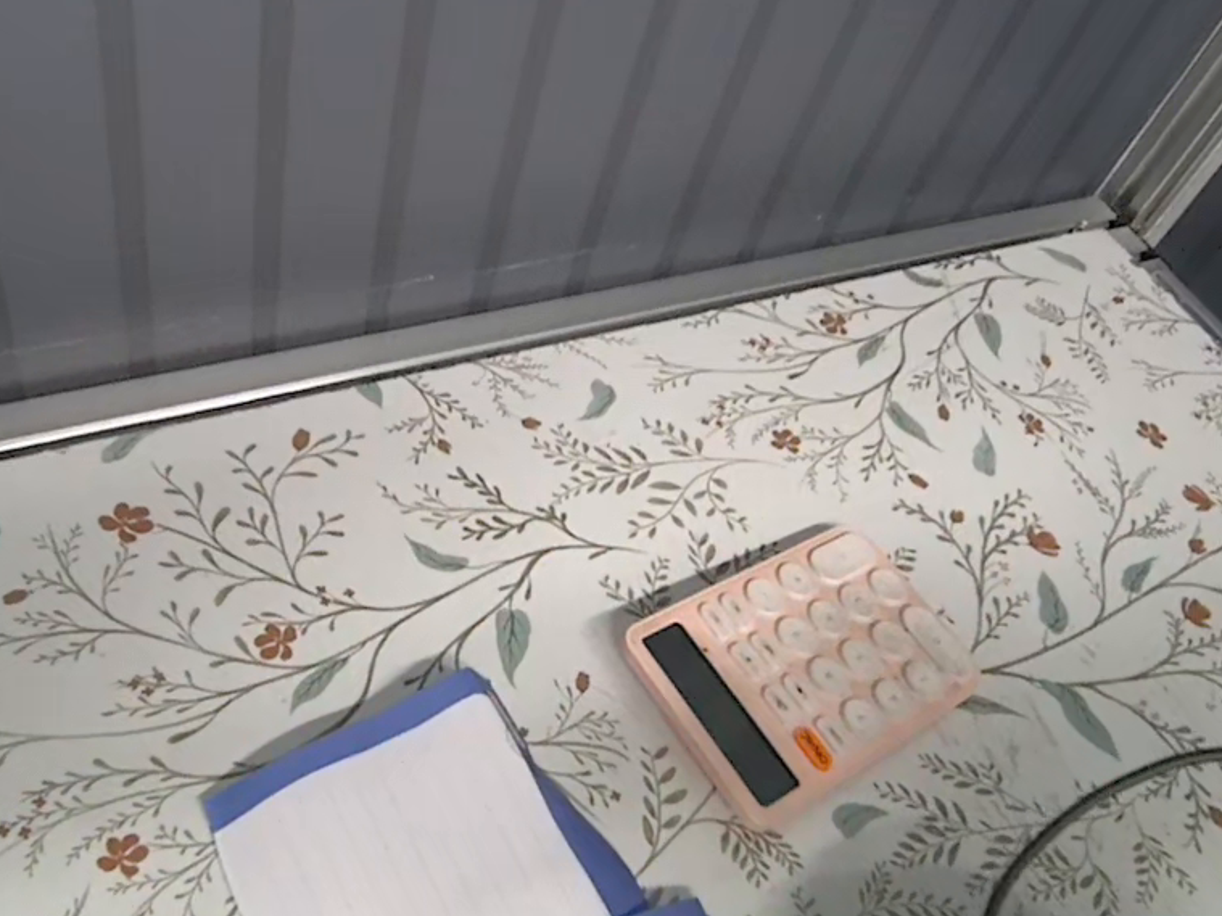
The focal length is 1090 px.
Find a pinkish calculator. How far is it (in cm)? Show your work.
Location: (794, 664)
Opposite edges: (740, 566), (875, 769)
Apparent size = sqrt((875 - 740)^2 + (769 - 566)^2) = 244 px
Physical size: about 9.0 cm
Distance from the camera = focal length * physical size / apparent size = 1090 * 9.0 / 244 = 40.2 cm
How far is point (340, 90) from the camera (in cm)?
42.0
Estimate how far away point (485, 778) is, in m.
0.374
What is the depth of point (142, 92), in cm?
38.5
